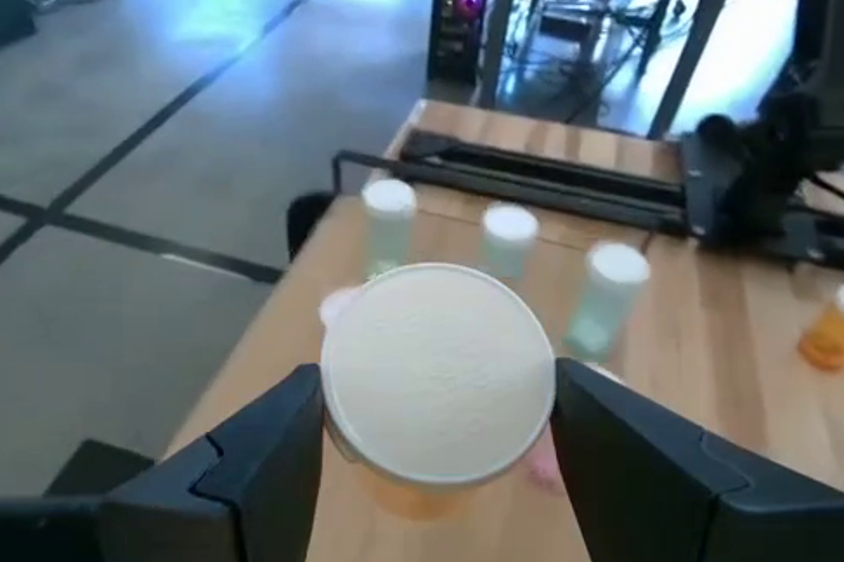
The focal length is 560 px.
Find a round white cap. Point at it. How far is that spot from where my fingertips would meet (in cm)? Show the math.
Where the fingertips would meet: at (434, 390), depth ≈ 11.0 cm
Round white cap: at (616, 261), depth ≈ 25.9 cm
Ahead = object depth − fingertip depth = 25.9 − 11.0 = 14.9 cm
Right of the fingertips ≈ 9.8 cm
Down from the fingertips ≈ -3.3 cm
Distance = √(ahead² + right² + down²) = √(14.9² + 9.8² + (-3.3)²) = 18.1 cm
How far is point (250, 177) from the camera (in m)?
2.01
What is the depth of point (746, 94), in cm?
229.8
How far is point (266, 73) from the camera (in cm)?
256.4
